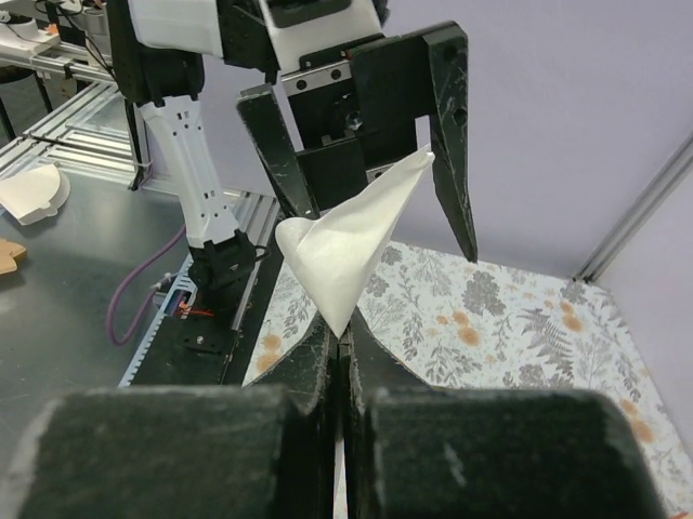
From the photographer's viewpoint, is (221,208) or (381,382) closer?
(381,382)

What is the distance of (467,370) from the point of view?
27.65 inches

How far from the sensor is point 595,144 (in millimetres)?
782

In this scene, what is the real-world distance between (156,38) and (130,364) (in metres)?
0.42

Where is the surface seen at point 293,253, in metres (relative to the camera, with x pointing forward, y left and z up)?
(0.140, 0.017, 0.002)

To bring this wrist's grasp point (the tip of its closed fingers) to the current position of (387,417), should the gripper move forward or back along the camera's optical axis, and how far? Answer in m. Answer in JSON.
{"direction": "back", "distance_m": 0.116}

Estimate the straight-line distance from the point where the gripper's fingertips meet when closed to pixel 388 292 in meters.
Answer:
0.66

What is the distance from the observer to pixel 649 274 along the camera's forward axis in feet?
2.68

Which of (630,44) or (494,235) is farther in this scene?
(494,235)

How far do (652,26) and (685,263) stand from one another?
39.9 cm

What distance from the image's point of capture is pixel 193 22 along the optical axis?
15.02 inches

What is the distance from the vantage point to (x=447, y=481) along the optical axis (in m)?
0.03

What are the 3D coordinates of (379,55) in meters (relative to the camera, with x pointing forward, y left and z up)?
(0.228, -0.019, 0.111)

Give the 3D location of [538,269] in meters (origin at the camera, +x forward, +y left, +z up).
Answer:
(1.002, -0.460, -0.021)

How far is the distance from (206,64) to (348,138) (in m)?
0.61

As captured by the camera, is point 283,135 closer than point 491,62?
Yes

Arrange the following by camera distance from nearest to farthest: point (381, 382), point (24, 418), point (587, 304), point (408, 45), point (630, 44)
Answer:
point (381, 382) < point (408, 45) < point (24, 418) < point (630, 44) < point (587, 304)

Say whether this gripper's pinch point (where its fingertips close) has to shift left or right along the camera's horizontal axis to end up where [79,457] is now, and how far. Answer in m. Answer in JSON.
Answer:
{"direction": "left", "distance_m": 0.017}

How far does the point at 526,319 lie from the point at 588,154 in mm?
334

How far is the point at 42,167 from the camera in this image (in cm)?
82.0

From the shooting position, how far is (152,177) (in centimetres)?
90.3

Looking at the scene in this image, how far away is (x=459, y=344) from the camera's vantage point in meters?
0.74

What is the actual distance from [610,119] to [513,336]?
16.71 inches

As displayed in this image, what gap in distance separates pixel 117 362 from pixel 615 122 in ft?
2.98

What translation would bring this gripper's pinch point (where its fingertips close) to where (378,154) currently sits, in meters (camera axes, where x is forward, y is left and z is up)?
(0.134, -0.025, 0.089)

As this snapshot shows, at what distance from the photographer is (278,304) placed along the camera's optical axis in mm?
727

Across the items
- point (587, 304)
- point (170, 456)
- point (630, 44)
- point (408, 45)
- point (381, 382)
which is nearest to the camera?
point (170, 456)
